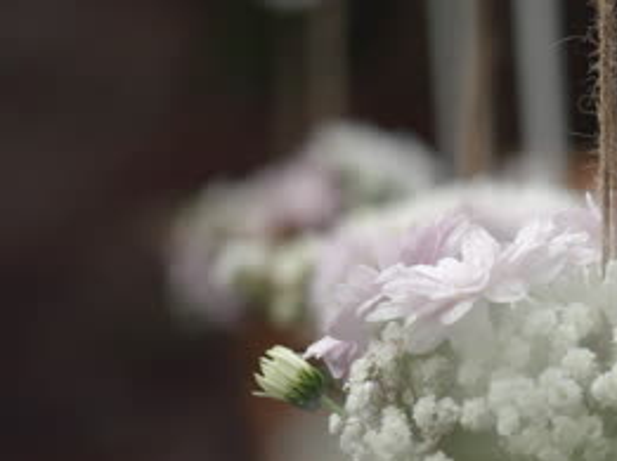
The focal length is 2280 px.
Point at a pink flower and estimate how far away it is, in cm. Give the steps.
Pixel: (471, 280)
Edges: (369, 320), (585, 237)
Apparent span = √((585 - 369)² + (320 - 237)²) = 231 px
Physical span ≈ 6.6 cm
Depth = focal length × physical span / apparent span = 2280 × 6.6 / 231 = 65.1 cm
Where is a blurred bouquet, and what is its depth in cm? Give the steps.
Pixel: (284, 223)
Edges: (176, 296), (407, 138)
Apparent span = √((407 - 176)² + (296 - 138)²) = 280 px
Physical span ≈ 16.4 cm
Depth = focal length × physical span / apparent span = 2280 × 16.4 / 280 = 133.5 cm
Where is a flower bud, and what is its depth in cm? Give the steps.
Pixel: (289, 379)
Edges: (261, 365), (322, 393)
Apparent span = √((322 - 261)² + (393 - 365)²) = 67 px
Physical span ≈ 2.0 cm
Depth = focal length × physical span / apparent span = 2280 × 2.0 / 67 = 68.1 cm
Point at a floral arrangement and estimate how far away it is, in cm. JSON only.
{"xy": [551, 374], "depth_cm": 64.1}
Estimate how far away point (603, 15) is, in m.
0.688
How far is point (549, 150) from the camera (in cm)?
145.2
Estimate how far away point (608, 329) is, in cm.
65.4
